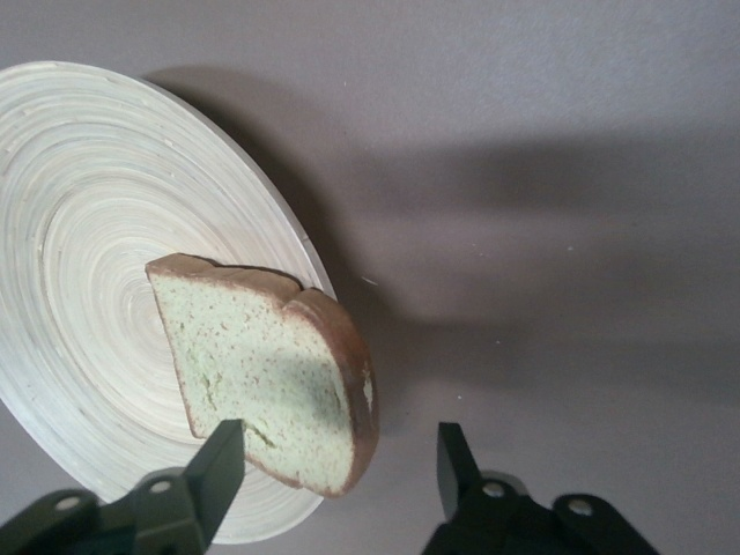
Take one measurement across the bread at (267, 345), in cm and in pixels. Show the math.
Real size ≈ 11.4 cm
Endpoints: (244, 265), (308, 489)
Size in the image = √((308 − 244)² + (489 − 265)²) = 233 px
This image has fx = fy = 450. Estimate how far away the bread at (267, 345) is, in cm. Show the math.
Distance from the camera = focal length × real size / size in the image = 450 × 11.4 / 233 = 22.0 cm
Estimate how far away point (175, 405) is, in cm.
30.7
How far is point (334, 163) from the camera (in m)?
0.224
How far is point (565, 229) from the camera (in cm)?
19.5
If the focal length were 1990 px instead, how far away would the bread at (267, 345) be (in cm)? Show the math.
Distance from the camera = focal length × real size / size in the image = 1990 × 11.4 / 233 = 97.4 cm
